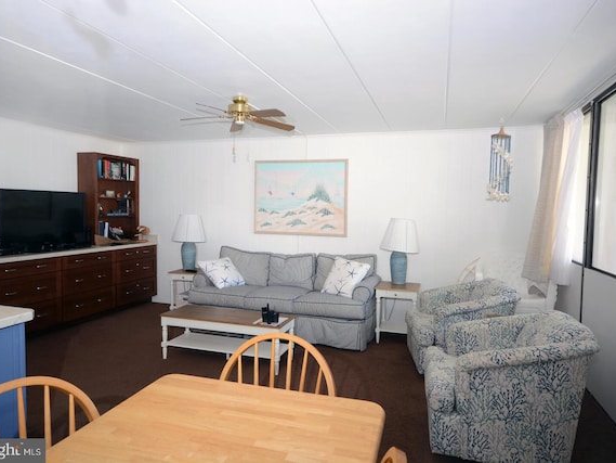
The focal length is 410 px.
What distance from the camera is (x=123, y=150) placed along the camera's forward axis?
6.10 m

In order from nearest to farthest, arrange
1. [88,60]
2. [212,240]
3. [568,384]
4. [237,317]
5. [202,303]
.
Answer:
[568,384]
[88,60]
[237,317]
[202,303]
[212,240]

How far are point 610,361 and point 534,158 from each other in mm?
2362

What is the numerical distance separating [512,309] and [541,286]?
93 centimetres

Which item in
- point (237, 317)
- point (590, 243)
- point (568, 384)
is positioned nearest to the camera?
point (568, 384)

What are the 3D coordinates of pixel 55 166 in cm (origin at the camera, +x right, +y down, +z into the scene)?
(-313, -81, 515)

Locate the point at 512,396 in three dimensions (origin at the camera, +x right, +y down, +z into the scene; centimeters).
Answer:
(107, 86, 212)

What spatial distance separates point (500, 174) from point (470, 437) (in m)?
2.95

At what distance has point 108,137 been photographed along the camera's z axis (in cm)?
561

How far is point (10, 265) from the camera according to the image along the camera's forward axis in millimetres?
4096

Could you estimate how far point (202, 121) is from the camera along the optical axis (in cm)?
454

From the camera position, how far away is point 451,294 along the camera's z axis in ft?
12.3

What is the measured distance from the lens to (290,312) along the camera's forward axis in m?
4.33

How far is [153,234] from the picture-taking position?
19.9 feet

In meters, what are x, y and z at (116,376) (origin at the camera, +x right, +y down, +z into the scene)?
(-1.59, 1.21, 3.44)

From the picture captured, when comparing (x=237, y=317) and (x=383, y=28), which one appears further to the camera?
(x=237, y=317)

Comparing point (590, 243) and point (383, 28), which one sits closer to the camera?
point (383, 28)

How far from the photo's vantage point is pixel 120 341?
14.3ft

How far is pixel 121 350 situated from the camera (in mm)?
4067

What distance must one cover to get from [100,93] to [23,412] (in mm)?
2822

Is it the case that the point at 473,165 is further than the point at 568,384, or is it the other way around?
the point at 473,165

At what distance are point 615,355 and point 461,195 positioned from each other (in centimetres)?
236

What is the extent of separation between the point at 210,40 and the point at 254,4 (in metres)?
0.49
